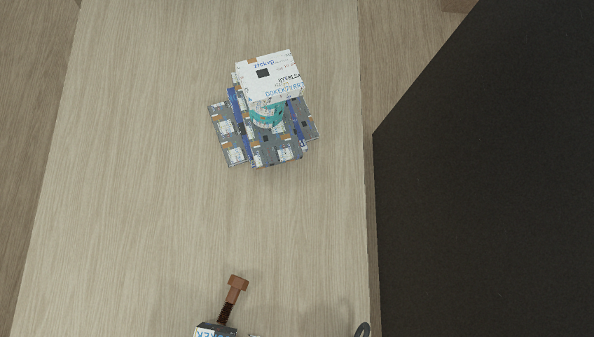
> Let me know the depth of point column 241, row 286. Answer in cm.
68.4 cm
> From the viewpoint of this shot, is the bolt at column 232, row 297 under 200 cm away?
yes
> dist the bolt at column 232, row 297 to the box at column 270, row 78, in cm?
38.3 cm
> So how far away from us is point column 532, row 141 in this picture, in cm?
78.4 cm
